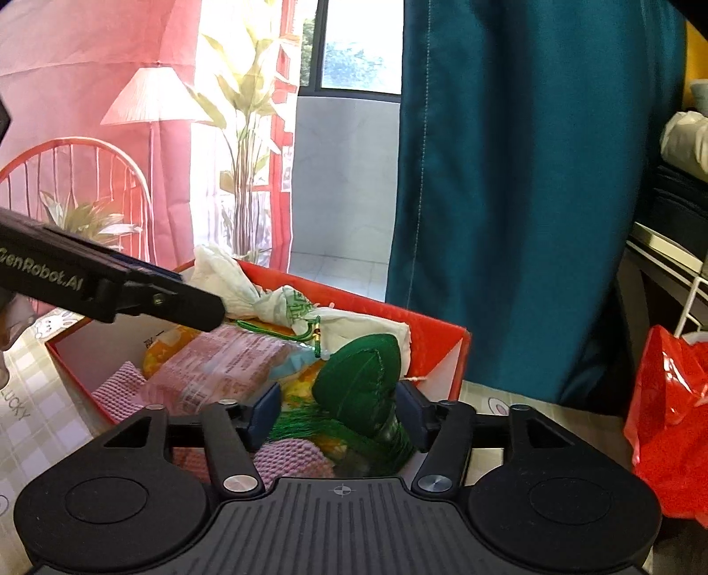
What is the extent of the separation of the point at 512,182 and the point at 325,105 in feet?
5.796

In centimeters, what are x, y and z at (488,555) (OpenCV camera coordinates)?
(2.3, 3.7, 3.6)

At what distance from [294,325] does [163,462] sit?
237 millimetres

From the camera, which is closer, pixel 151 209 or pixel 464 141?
pixel 464 141

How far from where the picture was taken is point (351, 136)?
5.721ft

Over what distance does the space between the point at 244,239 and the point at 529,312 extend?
0.776 meters

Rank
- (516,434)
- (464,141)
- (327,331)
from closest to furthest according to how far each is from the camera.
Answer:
(516,434) → (327,331) → (464,141)

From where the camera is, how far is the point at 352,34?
1.504m

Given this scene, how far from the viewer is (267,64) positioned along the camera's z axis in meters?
0.707

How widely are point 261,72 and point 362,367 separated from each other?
2.859 ft

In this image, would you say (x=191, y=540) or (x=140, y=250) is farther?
(x=140, y=250)

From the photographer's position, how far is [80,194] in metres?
0.449

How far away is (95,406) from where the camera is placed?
0.545 ft

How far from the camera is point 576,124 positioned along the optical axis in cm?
21.7

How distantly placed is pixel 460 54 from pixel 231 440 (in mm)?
400

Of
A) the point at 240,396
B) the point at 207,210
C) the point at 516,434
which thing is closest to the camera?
the point at 516,434

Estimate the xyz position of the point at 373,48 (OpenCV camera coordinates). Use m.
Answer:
(0.218, -1.587, 1.537)

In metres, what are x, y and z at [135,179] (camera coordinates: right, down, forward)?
(-0.412, -0.268, 0.546)

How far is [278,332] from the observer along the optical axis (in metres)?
0.297

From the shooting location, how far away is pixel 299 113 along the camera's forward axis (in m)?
1.734

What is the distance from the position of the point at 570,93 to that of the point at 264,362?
36.6 centimetres

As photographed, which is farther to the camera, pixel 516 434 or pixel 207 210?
pixel 207 210

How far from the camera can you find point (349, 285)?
5.883ft
